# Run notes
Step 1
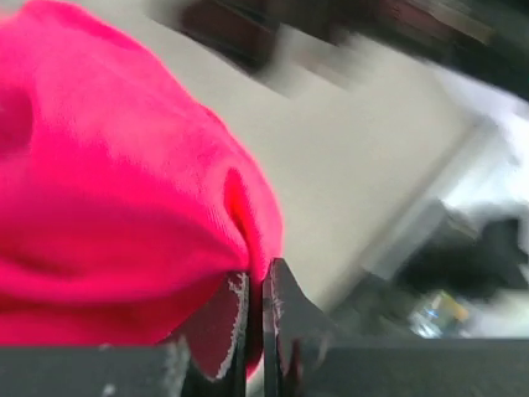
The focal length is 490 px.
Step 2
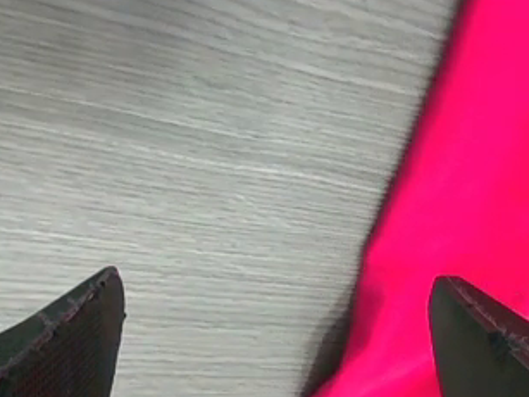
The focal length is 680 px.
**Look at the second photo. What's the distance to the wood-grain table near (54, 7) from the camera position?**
approximately 18.1 cm

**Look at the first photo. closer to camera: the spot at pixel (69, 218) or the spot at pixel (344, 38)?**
the spot at pixel (69, 218)

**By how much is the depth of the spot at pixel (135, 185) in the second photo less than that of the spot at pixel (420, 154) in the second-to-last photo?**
40.7 cm

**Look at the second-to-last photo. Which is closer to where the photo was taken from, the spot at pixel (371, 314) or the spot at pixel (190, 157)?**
the spot at pixel (190, 157)

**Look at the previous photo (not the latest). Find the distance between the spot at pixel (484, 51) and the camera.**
approximately 21.3 cm

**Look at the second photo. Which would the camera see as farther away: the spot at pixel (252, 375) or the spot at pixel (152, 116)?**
the spot at pixel (252, 375)

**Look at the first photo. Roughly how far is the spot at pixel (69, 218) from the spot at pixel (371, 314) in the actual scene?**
approximately 40.4 cm

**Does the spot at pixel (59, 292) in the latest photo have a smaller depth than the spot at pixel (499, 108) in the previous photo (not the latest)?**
yes

